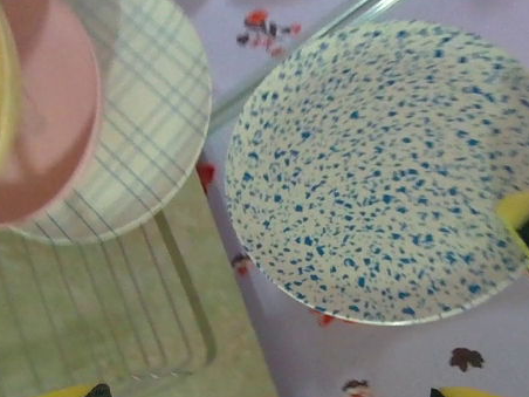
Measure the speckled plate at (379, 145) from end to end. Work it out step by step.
True span ≈ 24.5 cm
Edge pixels: (325, 312), (456, 31)
Span in pixels = √((456 - 325)² + (312 - 31)²) = 310 px
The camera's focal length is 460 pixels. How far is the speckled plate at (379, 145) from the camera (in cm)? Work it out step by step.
Distance from the camera = focal length × true span / span in pixels = 460 × 24.5 / 310 = 36.4 cm
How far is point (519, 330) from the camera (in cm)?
56.8
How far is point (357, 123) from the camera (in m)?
0.377
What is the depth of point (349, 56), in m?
0.383
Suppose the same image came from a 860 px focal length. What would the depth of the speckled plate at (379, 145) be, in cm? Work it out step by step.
Distance from the camera = focal length × true span / span in pixels = 860 × 24.5 / 310 = 68.0 cm
